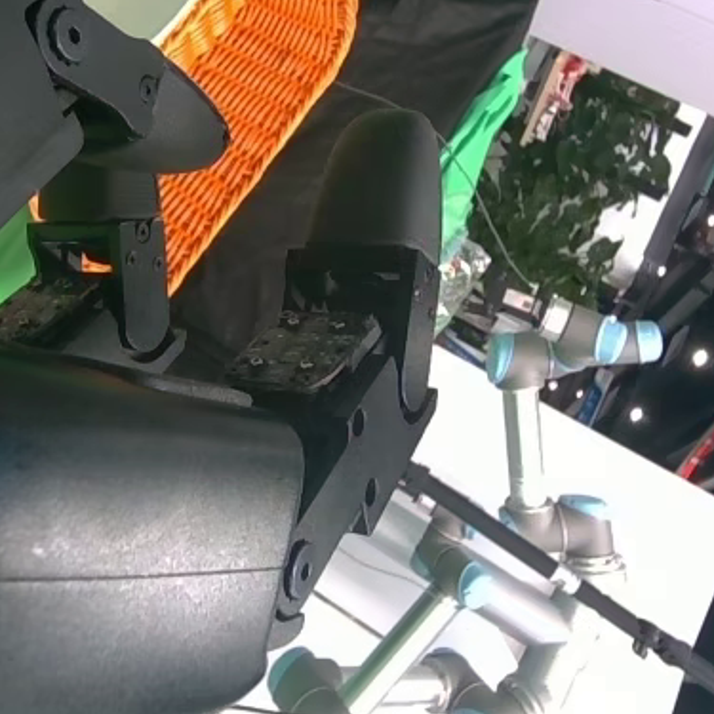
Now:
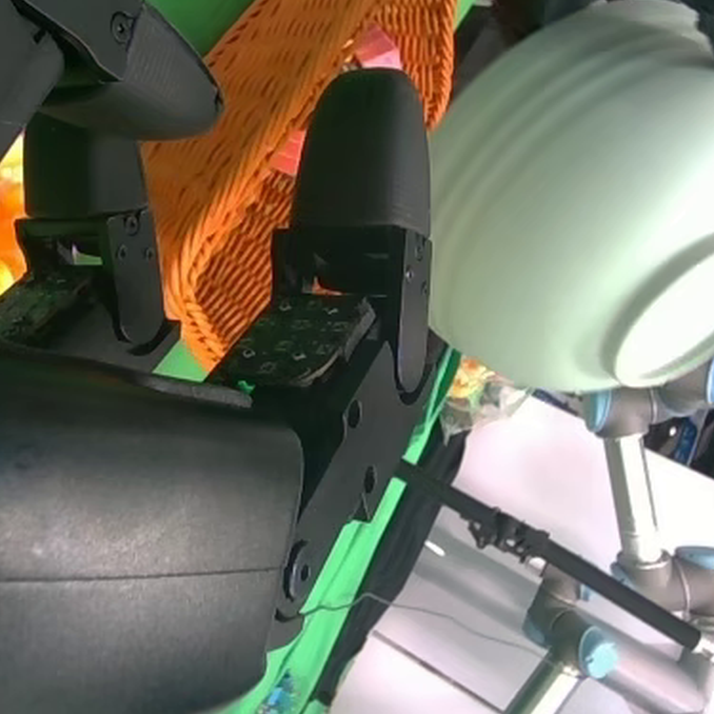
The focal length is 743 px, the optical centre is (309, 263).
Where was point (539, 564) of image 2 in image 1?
[430, 504]
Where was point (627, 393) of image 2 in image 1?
[526, 346]
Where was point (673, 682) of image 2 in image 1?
[542, 615]
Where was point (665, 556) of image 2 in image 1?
[548, 502]
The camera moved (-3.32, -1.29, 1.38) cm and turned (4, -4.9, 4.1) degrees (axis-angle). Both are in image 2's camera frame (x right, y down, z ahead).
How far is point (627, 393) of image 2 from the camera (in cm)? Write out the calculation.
In image 1: (526, 346)
Lens distortion: small
Corrected for the turn = (526, 346) rotated by (-4, 4.9, -4.1) degrees = (607, 384)
Shift in x = 607 - 627 = -20 px
Pixels from centre = 607 - 309 = 298 px
Depth = (focal length * move right - pixels from centre * move ahead) / shift = (743 * (-3.32) - 298 * 1.38) / (-20) = (-2466.76 - 411.24) / (-20) = -2878 / (-20) = 143.9 cm
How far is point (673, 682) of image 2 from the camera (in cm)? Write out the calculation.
In image 1: (542, 615)
Lens distortion: too large to triangulate
Depth: about 141.4 cm
